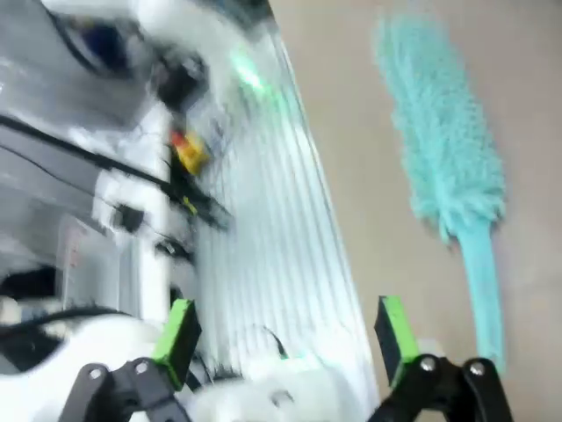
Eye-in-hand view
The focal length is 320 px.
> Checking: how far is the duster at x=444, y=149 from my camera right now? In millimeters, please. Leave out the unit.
313
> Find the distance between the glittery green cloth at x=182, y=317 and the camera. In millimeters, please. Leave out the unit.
not in frame
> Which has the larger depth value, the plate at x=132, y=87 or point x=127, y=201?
not found
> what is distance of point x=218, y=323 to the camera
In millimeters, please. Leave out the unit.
728
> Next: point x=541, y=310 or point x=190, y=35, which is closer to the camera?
point x=541, y=310
